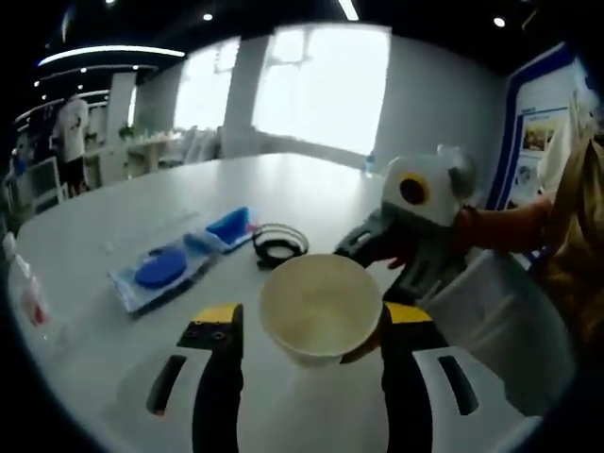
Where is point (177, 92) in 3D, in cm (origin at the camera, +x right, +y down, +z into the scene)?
(-287.3, -282.3, 295.2)

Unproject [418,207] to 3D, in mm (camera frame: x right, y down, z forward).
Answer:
(89, -12, 146)

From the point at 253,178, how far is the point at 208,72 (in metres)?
3.454

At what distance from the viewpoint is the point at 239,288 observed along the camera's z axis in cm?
29.8

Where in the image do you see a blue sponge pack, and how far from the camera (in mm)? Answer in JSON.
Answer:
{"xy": [156, 274], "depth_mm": 251}

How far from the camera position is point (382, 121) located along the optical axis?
189.2 centimetres

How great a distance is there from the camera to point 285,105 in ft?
7.517

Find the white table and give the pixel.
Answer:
[112,217]

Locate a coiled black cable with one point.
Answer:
(278, 245)

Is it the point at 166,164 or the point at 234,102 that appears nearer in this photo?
the point at 166,164

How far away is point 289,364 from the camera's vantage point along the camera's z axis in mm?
196

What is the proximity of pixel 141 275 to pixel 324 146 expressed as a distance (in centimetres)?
230.8

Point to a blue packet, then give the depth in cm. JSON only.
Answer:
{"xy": [229, 226], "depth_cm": 41.5}

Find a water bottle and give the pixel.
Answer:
(24,293)

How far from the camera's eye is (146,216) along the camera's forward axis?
417mm

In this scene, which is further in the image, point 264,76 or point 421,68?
point 264,76

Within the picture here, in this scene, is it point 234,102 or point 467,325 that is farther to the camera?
point 234,102

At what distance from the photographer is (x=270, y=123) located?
245.5cm

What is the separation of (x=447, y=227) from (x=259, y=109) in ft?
9.604

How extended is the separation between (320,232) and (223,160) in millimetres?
1012

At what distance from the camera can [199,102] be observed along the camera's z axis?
283.1 cm

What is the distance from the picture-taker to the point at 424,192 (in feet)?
0.449
